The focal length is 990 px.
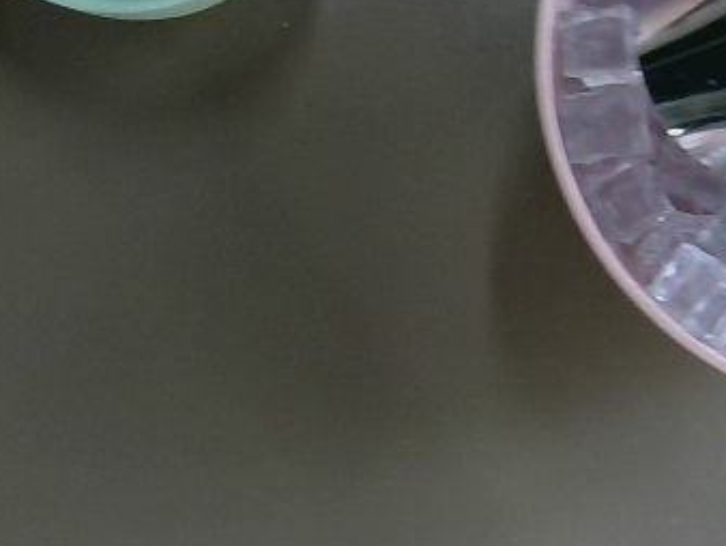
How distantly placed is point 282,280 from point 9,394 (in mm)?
112

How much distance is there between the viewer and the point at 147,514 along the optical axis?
0.38 metres

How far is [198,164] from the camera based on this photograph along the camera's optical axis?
15.11 inches

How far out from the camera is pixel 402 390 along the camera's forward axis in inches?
14.63

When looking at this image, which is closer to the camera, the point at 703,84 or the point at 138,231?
the point at 703,84

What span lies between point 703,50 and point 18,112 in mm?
256

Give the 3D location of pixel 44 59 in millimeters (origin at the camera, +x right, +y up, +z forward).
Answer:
(-121, 81, 392)

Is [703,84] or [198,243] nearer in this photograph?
[703,84]

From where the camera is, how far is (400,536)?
368 millimetres

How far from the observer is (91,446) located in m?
0.38

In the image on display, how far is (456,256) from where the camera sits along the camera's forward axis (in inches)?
14.64

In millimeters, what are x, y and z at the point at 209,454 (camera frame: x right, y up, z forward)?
(-58, -68, 376)

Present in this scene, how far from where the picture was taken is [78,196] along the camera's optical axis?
0.39 m

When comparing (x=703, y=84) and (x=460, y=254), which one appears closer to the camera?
(x=703, y=84)

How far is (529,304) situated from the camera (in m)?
0.37

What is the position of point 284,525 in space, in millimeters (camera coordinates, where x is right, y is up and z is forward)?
(-29, -95, 372)

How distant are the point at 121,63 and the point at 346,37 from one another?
0.09m

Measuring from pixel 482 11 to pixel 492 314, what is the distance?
11.4 cm

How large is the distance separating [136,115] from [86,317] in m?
0.08

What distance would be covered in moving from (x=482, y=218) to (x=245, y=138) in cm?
9.4

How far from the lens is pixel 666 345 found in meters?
0.36
